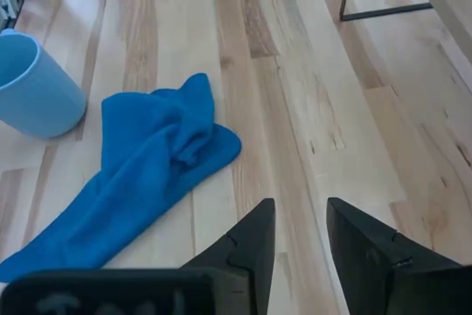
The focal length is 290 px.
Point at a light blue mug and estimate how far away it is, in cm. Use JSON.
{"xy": [38, 96], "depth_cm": 29.5}
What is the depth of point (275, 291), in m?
0.259
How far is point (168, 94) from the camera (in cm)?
36.3
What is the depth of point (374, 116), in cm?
34.4
